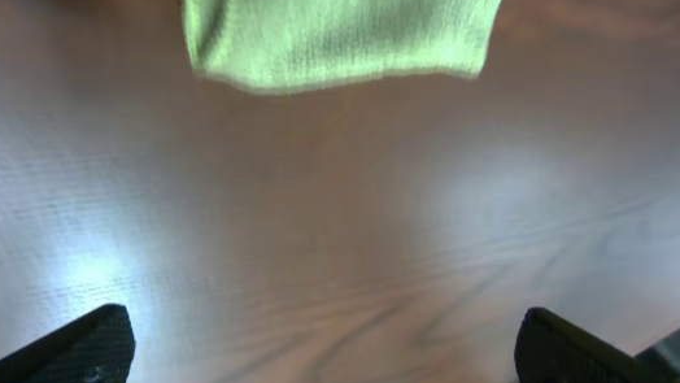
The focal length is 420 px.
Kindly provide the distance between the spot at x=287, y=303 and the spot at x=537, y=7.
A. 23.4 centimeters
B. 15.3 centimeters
A
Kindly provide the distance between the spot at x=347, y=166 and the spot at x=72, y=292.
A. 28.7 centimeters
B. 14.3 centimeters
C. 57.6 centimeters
B
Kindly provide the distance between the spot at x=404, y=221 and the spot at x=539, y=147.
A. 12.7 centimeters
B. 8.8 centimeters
A
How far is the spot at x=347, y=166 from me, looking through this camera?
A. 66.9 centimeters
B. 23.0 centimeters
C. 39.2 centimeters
B
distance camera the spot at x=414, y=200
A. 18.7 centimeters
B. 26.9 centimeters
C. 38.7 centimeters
B
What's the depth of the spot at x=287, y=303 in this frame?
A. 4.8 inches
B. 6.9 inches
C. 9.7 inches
C
